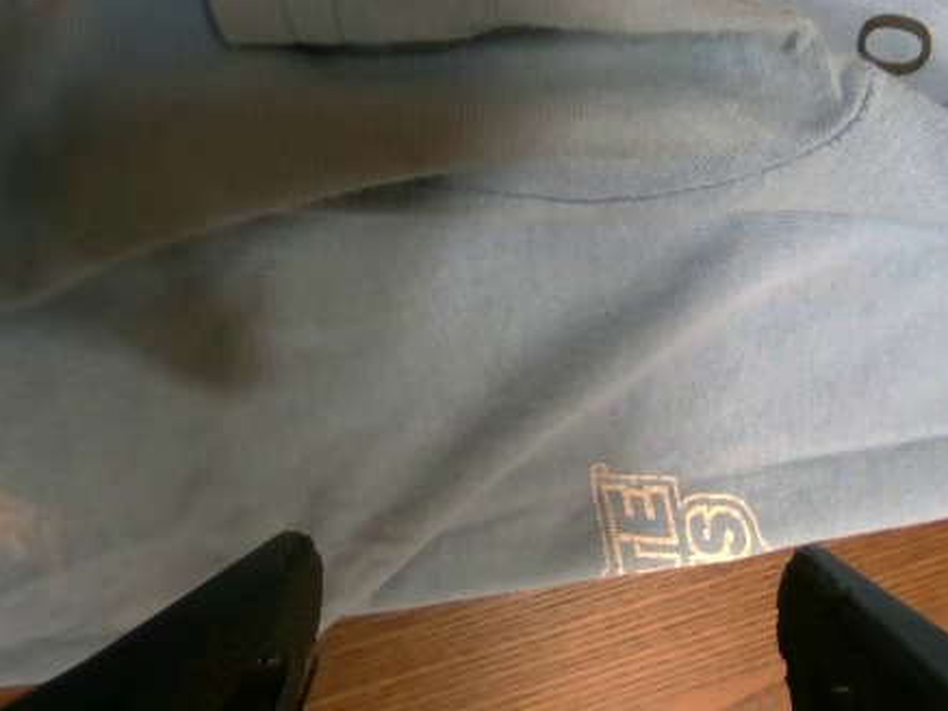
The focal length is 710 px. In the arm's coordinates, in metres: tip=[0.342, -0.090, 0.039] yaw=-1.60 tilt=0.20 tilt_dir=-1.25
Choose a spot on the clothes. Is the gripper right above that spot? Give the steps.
Clothes: at (508, 321)
Going straight down, the gripper lands at: (505, 403)
Error right in the picture: about 0.002 m
Error up in the picture: about 0.017 m
Picture right, in the arm's axes = (cos(yaw), sin(yaw)) = (cos(-1.60), sin(-1.60)) = (-0.029, -1.000)
Picture up, in the arm's axes = (-sin(yaw), cos(yaw)) = (1.000, -0.029)
Move = error right * picture right + error up * picture up = 0.002 * (-0.029, -1.000) + 0.017 * (1.000, -0.029) = (0.017, -0.002) m
Goal = tip + move = (0.342, -0.090) + (0.017, -0.002) = (0.359, -0.092) m
Length of the move = sqrt(0.017^2 + (-0.002)^2) = 0.017 m
Lined up (within 0.02 m)? 0.017 < 0.02, so yes
